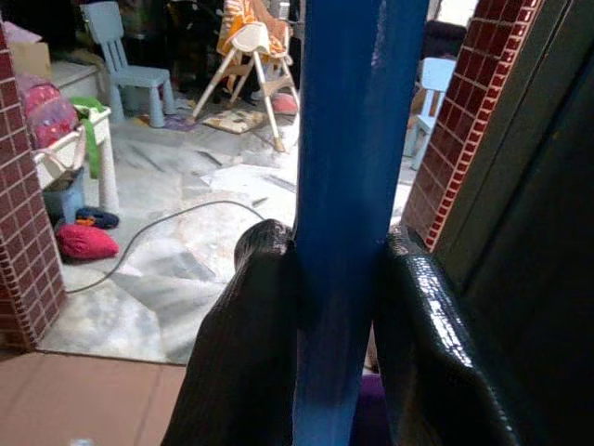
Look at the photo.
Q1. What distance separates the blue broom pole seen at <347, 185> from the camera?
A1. 0.072m

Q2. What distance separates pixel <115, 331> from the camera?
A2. 1.033m

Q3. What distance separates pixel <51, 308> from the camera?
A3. 1.006m

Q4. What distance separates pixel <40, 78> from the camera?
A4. 1.056m

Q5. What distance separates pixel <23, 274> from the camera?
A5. 0.876m

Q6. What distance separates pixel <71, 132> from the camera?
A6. 1.098m

